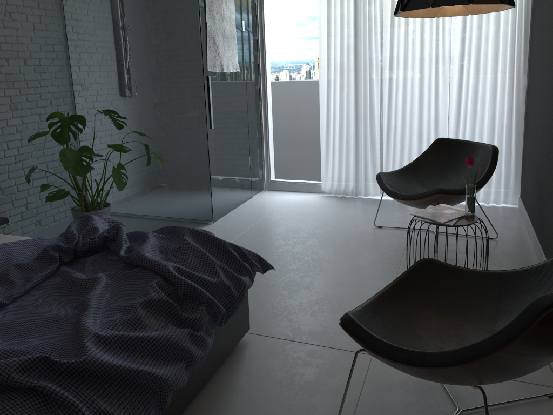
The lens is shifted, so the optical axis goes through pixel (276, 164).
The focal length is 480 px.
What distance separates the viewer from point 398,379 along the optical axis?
202cm

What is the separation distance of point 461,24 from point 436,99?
67 centimetres

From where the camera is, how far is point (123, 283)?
1761mm

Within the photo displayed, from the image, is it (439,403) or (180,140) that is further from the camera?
(180,140)

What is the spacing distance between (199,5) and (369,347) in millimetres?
3082

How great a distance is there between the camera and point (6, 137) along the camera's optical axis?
3.82 m

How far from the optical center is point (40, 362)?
125 centimetres

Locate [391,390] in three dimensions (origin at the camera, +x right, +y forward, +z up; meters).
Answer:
(0.47, 1.95, -0.92)

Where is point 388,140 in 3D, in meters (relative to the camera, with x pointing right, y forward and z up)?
(1.07, 4.57, 0.23)

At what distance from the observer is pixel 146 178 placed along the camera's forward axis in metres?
4.34

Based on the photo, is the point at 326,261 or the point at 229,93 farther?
the point at 229,93

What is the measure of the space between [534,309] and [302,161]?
12.8 ft

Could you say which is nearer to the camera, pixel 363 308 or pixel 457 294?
pixel 363 308

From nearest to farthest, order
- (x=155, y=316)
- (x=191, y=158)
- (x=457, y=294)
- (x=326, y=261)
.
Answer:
(x=155, y=316), (x=457, y=294), (x=326, y=261), (x=191, y=158)

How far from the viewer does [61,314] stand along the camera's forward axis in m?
1.57

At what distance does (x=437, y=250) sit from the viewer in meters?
3.03

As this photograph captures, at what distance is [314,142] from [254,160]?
25.7 inches

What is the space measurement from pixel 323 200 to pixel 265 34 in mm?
1809

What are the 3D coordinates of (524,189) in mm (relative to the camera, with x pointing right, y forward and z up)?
(2089, 4015, -206)

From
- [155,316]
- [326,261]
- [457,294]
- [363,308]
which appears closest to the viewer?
[155,316]

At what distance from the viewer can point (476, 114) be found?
4.27 meters

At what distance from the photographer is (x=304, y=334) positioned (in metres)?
2.39

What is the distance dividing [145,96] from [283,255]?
74.4 inches
